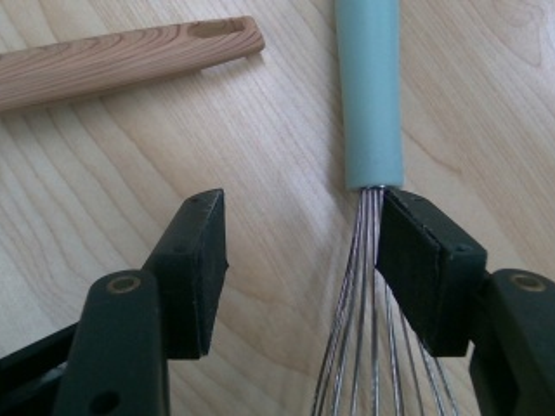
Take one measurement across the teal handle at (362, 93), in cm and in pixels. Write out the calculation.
Actual size ≈ 2.1 cm
Opposite edges: (342, 94), (398, 92)
Size in pixels = √((398 - 342)² + (94 - 92)²) = 56 px
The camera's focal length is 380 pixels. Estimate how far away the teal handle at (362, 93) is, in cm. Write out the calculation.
Depth = focal length × actual size / size in pixels = 380 × 2.1 / 56 = 14.2 cm
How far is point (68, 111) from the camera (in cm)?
15.5
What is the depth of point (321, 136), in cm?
16.4
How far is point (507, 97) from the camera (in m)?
0.172
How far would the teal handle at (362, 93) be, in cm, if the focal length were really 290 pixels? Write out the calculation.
Depth = focal length × actual size / size in pixels = 290 × 2.1 / 56 = 10.9 cm
